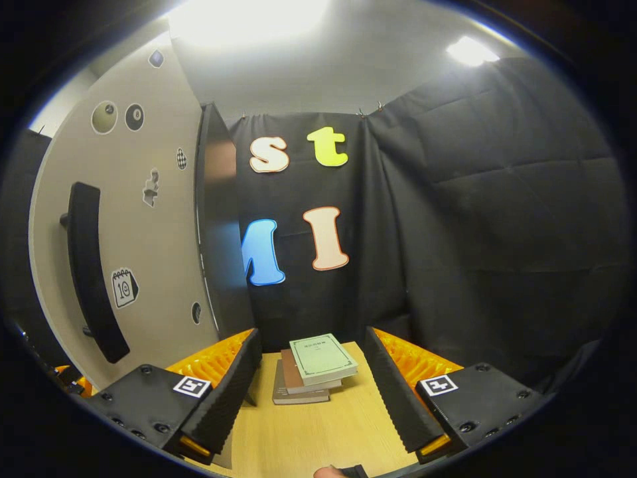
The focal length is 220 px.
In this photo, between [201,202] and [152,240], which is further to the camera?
[201,202]

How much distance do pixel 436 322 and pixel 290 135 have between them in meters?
1.093

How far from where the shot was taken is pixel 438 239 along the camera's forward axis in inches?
26.00

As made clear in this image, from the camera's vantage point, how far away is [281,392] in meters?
0.414

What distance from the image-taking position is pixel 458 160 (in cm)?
56.6

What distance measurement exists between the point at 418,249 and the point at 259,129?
91.7cm

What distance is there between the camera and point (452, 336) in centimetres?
57.5

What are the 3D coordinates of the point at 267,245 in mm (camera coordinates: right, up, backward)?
(-194, -30, -793)

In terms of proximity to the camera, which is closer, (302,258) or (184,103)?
(184,103)

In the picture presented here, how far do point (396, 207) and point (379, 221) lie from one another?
0.099 m

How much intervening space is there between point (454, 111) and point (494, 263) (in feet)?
2.053

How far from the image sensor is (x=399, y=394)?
0.065 metres

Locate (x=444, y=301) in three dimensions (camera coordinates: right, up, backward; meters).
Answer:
(0.452, -0.249, -0.628)

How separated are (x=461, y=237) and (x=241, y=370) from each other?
0.723 m

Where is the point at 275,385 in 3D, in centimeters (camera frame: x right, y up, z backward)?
(-11.5, -45.9, -44.7)

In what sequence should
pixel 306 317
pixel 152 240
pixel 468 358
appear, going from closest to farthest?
pixel 152 240 → pixel 468 358 → pixel 306 317

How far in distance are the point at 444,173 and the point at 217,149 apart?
705 millimetres

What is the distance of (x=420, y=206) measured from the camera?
72.0 centimetres

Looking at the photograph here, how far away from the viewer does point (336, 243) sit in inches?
33.62

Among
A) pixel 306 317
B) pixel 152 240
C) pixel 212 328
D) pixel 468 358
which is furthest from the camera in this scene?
pixel 306 317

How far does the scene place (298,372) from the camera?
1.554 ft

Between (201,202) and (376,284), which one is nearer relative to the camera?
(201,202)

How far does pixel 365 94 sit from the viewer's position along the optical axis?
97.1 cm
